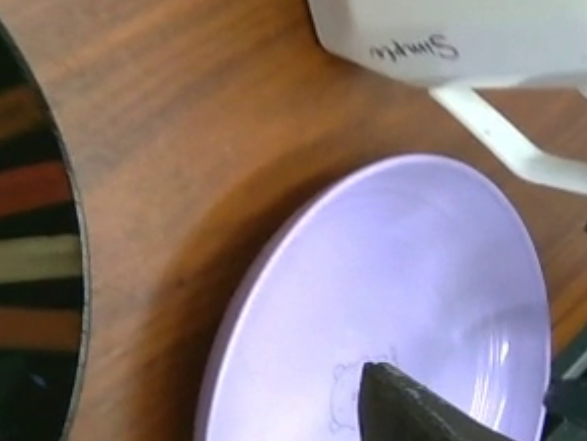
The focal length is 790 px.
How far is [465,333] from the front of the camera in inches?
14.40

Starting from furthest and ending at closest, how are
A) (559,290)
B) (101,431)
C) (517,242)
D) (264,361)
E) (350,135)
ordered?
(559,290)
(517,242)
(350,135)
(264,361)
(101,431)

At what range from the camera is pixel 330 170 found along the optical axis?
0.307 metres

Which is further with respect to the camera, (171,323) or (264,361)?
(264,361)

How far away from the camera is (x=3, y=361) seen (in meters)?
0.201

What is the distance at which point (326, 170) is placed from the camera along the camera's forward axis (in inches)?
12.02

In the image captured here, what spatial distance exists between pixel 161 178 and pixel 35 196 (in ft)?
0.196

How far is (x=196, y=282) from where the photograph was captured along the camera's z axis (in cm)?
26.6

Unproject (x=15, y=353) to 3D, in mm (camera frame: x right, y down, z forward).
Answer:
(-75, 36, 202)

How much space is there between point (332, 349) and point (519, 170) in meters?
0.096

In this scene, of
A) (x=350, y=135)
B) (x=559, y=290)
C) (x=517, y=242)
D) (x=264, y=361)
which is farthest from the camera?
(x=559, y=290)

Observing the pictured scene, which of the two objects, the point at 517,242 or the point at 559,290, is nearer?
the point at 517,242

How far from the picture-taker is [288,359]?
29.4 centimetres

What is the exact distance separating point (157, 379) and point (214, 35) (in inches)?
4.60

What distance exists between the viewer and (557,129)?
41.5 cm

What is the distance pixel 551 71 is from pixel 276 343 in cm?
13.0

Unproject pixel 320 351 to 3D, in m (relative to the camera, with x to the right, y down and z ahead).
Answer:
(0.010, 0.051, 0.305)

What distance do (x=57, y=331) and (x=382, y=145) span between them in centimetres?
16.7

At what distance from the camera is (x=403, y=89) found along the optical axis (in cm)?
33.1

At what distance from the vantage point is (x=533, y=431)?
1.218ft

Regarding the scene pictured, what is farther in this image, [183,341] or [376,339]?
[376,339]

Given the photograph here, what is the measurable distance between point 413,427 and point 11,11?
0.166 metres

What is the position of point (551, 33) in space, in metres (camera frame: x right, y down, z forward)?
(0.068, -0.050, 0.220)
